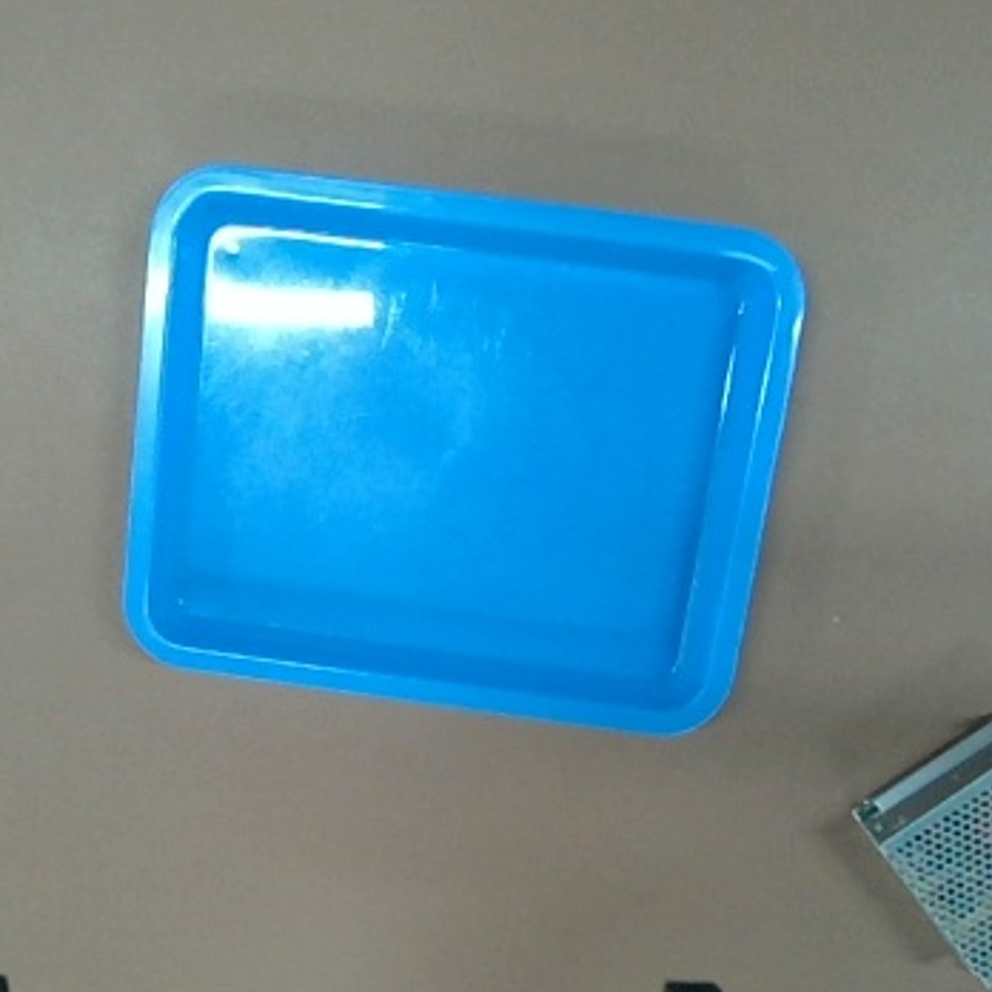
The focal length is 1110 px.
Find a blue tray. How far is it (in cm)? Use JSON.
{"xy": [426, 694], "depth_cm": 60.6}
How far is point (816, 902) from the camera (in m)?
0.649
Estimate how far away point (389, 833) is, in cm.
65.4
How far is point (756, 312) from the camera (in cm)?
56.6
